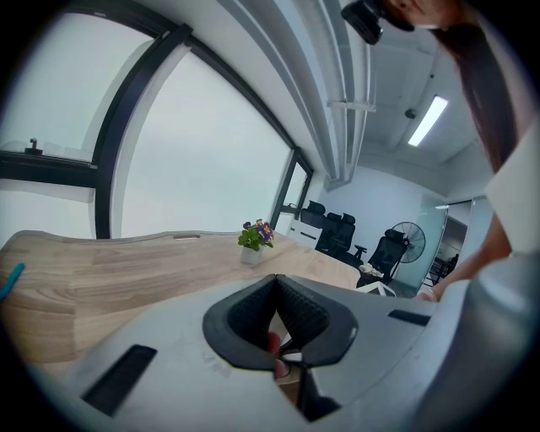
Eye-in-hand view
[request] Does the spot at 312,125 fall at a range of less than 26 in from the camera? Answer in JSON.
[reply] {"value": false}
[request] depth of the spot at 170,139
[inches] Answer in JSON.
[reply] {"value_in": 22.2}
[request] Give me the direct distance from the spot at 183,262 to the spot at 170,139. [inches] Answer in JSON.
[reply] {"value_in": 27.7}
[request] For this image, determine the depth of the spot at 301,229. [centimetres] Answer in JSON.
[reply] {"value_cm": 139.9}
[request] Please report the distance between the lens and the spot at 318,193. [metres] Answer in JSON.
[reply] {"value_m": 2.349}
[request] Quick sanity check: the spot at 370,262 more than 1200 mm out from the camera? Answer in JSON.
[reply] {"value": true}
